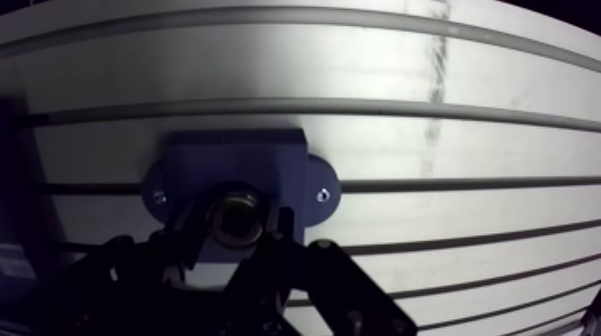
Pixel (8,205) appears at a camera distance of 0.17 metres.
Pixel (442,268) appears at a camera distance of 0.25 metres.
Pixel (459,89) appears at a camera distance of 0.19 metres.
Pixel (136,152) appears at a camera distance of 0.19 metres.
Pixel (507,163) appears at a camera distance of 0.21 metres.
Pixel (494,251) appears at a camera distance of 0.25 metres.
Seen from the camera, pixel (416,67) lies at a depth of 0.18 metres.
